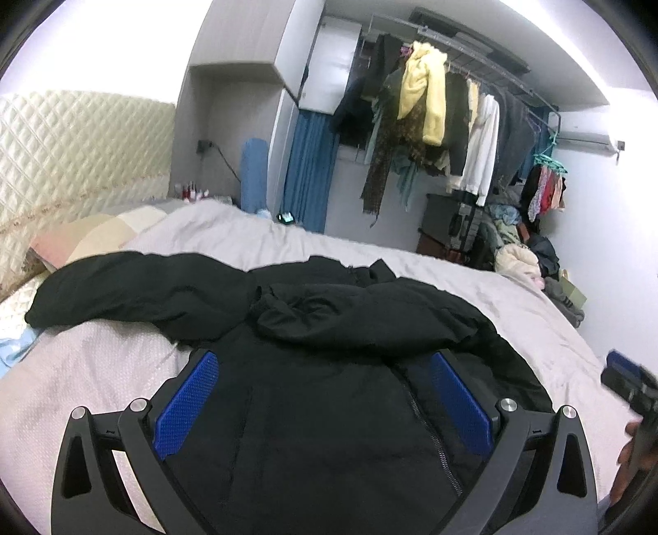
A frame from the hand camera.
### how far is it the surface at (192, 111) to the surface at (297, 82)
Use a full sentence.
The real-world distance between the surface at (192, 111) and the surface at (297, 82) is approximately 764 mm.

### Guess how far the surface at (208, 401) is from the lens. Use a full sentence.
The estimated depth of the surface at (208, 401) from the camera is 235 mm.

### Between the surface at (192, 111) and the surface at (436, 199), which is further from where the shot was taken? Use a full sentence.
Of the pair the surface at (436, 199) and the surface at (192, 111), the one farther out is the surface at (436, 199).

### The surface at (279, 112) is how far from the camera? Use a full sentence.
The surface at (279, 112) lies at roughly 1237 mm from the camera.

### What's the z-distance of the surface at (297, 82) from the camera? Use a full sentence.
The surface at (297, 82) is at a depth of 1353 mm.

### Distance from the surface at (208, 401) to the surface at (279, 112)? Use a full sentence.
The real-world distance between the surface at (279, 112) and the surface at (208, 401) is approximately 1495 mm.

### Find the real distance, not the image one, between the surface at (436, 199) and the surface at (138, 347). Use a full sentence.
The surface at (436, 199) and the surface at (138, 347) sit about 2363 mm from each other.

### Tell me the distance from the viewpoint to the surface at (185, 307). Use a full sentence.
The distance between the camera and the surface at (185, 307) comes out to 324 mm.

